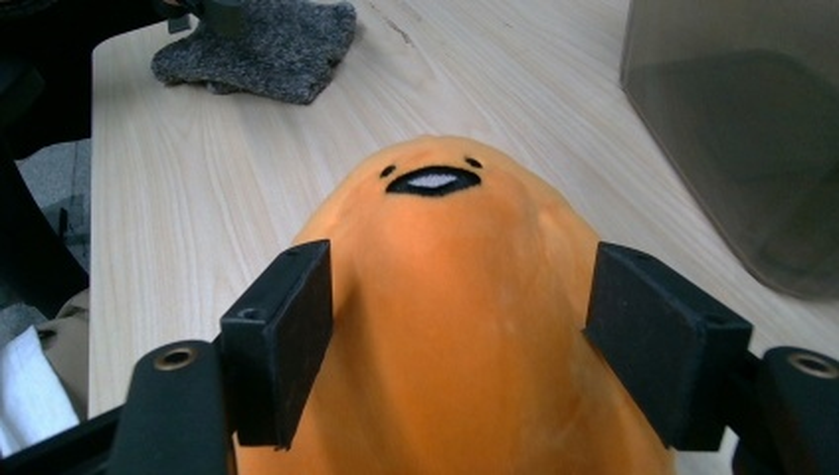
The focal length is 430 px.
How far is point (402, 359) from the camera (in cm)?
9.3
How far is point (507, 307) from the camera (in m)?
0.096
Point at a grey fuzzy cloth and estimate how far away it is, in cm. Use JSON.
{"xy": [276, 64], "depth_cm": 32.7}
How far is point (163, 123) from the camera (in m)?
0.334
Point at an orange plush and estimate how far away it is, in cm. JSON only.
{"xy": [467, 386], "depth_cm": 9.0}
